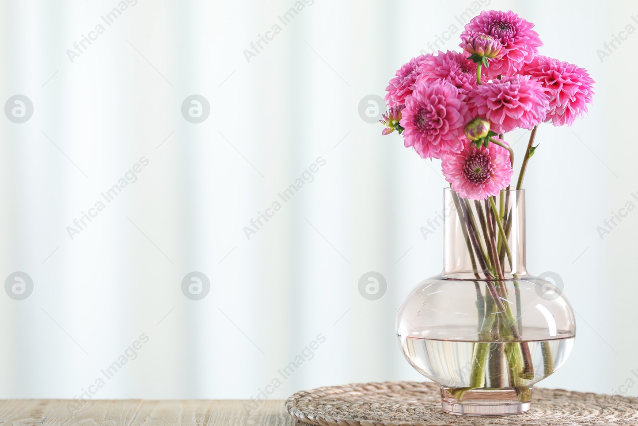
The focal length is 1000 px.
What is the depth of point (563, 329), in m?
0.982
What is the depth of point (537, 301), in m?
0.973
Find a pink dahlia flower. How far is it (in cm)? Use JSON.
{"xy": [510, 102], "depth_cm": 90.9}
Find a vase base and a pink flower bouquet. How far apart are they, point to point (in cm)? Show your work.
Vase base: at (484, 402), depth ≈ 97.9 cm
Pink flower bouquet: at (482, 204), depth ≈ 99.9 cm
Difference in the image plane ≈ 19.5 cm
Depth difference = 99.9 − 97.9 = 2.0 cm
Distance = √(difference in the image plane² + depth difference²) = √(19.5² + 2.0²) = 19.6 cm
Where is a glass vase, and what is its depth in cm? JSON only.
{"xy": [486, 313], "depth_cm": 96.0}
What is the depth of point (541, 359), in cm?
96.8
